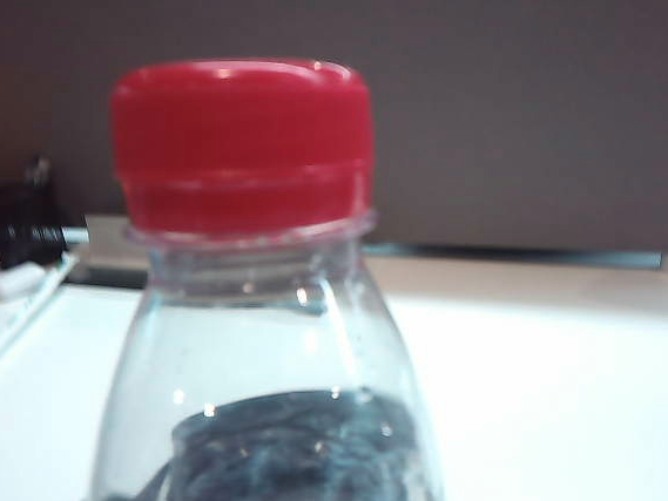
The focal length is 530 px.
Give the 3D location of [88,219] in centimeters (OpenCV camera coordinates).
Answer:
(-32.0, -4.0, 70.4)

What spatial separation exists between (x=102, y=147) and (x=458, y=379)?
20.79 inches

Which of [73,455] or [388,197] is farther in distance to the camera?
[388,197]

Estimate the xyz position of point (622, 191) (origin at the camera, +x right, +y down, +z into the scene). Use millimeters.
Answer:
(274, -56, 507)

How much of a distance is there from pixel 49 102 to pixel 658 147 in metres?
0.679

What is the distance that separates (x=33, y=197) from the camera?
2.248ft

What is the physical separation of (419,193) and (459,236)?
6.5cm

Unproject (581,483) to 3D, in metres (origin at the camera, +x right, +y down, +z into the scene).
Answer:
(0.137, 0.130, 0.294)

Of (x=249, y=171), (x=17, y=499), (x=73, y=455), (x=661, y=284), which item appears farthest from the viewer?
(x=661, y=284)

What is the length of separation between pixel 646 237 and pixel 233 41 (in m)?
0.461

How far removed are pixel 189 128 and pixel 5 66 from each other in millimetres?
740

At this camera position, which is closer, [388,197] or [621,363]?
[621,363]

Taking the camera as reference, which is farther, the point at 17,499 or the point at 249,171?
the point at 17,499

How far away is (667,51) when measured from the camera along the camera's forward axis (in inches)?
17.55

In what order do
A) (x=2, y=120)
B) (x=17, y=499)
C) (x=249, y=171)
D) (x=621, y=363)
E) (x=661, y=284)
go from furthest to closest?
(x=2, y=120) > (x=661, y=284) > (x=621, y=363) > (x=17, y=499) > (x=249, y=171)

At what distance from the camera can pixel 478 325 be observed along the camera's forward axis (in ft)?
1.541

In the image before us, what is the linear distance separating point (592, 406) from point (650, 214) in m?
0.243

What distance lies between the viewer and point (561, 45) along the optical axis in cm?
47.0

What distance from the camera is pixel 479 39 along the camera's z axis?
49.0 cm

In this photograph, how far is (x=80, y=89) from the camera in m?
0.652

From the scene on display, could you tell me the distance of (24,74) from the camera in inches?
26.36

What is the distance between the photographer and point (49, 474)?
0.340 m

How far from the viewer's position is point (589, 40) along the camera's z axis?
0.462 metres
